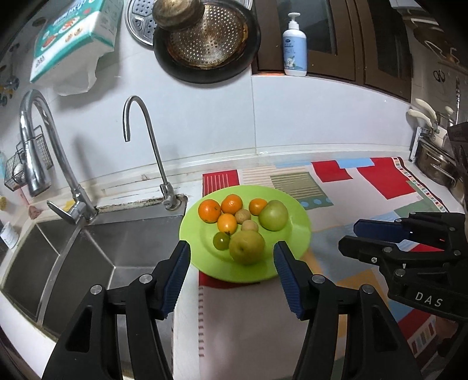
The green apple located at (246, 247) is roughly 4.7 cm across.
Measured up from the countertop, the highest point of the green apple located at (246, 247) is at 4.6 cm.
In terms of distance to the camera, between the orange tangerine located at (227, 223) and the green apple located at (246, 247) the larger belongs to the orange tangerine.
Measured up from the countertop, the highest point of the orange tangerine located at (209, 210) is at 3.4 cm.
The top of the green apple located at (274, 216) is 4.5 cm above the countertop.
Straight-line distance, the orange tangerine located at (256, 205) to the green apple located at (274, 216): 4.8 cm.
